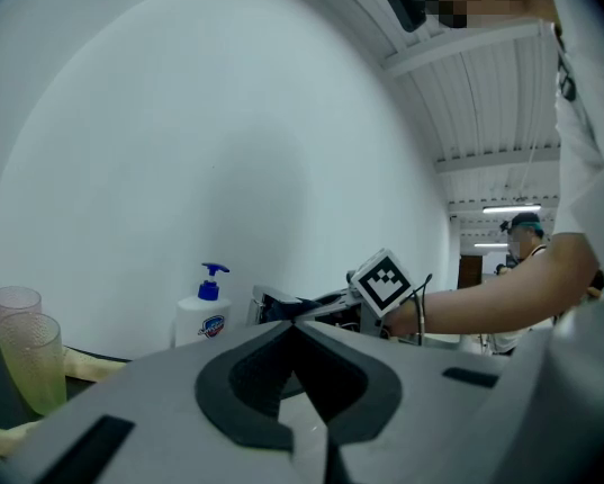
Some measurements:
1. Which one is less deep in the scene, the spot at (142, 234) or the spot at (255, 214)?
spot at (142, 234)
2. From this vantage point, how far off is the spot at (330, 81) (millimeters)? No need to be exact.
513
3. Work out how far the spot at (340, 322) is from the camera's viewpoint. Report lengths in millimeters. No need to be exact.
233
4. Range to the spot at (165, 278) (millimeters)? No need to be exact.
235
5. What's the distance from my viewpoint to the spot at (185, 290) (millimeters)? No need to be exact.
257
